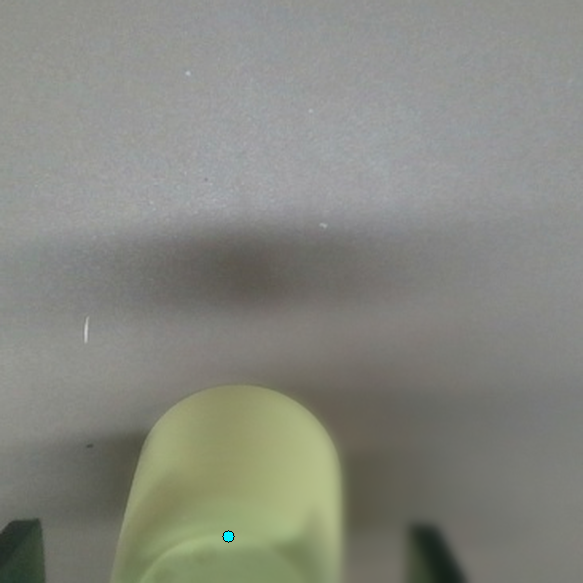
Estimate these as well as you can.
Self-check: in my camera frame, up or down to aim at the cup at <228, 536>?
Up.

